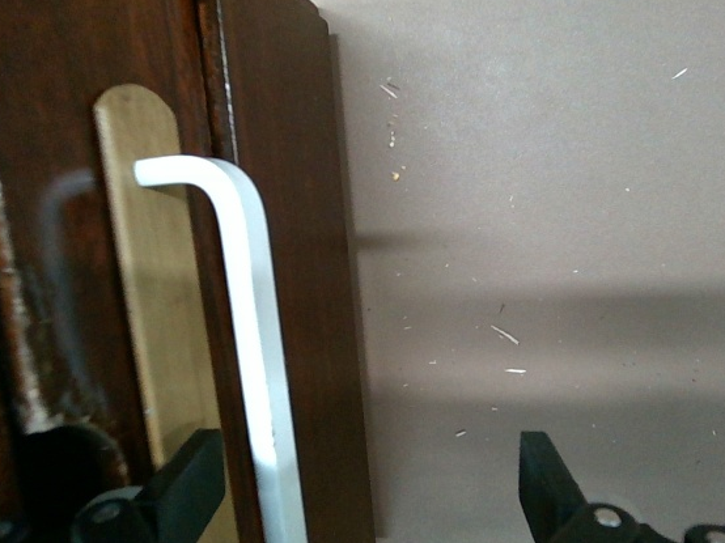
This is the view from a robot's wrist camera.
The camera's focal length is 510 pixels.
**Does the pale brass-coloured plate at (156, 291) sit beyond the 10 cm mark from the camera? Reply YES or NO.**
YES

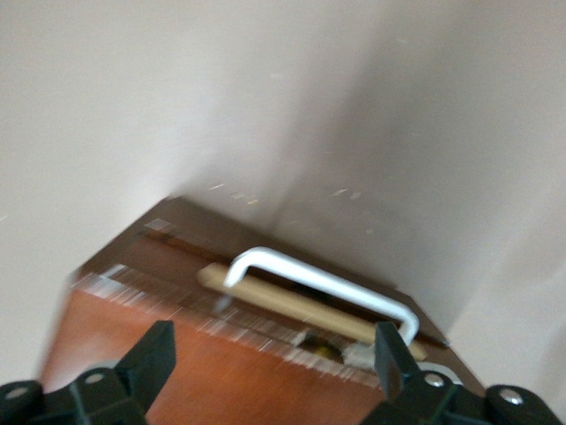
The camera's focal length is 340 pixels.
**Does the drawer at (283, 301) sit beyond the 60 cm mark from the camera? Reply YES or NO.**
NO

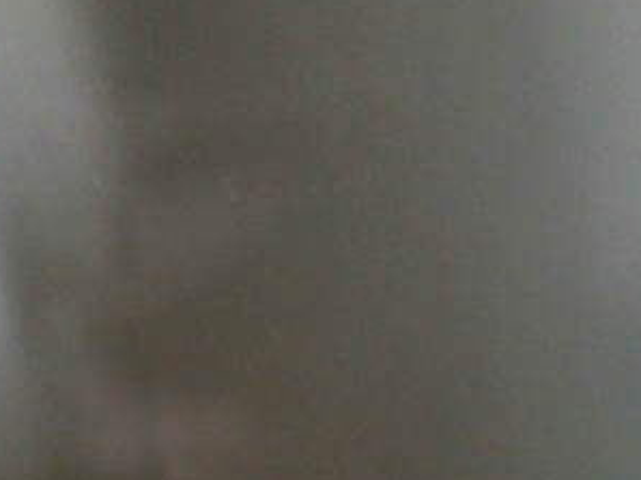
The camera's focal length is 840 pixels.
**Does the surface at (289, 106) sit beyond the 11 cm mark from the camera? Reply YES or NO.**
YES

